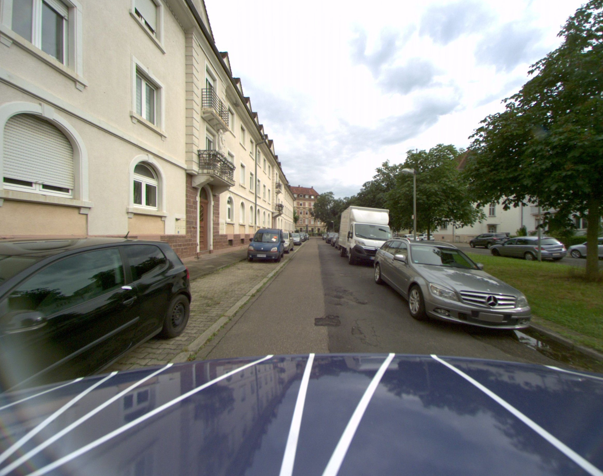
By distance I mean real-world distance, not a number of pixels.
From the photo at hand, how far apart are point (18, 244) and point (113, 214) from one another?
2.25 metres

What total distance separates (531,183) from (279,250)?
32.4 ft

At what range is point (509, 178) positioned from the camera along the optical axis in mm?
6362

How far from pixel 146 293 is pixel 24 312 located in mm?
1034

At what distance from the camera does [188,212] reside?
35.5ft

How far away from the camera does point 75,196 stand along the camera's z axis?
19.4 ft

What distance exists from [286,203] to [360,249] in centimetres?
3907

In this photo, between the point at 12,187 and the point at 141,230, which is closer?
the point at 12,187

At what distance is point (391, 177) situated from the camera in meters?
26.0

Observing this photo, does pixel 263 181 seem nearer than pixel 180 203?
No

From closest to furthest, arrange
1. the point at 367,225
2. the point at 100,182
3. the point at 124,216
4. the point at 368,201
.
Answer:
the point at 100,182 → the point at 124,216 → the point at 367,225 → the point at 368,201

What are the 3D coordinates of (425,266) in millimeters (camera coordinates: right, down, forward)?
(3614, 816, 6708)

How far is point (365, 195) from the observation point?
78.7 ft

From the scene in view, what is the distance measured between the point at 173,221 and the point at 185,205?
1129mm

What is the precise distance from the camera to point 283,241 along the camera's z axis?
14807 millimetres

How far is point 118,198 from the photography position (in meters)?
7.13

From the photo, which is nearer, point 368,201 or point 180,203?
point 180,203

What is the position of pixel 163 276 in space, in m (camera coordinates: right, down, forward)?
(-1.95, 0.55, 3.48)

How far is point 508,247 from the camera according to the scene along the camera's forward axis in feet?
48.3

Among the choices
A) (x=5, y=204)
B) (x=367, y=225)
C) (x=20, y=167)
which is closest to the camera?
(x=5, y=204)

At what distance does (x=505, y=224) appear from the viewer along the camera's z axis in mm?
35841

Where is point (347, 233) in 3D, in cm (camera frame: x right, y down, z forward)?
(251, -25, 1261)

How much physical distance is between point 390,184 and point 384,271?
64.6 feet
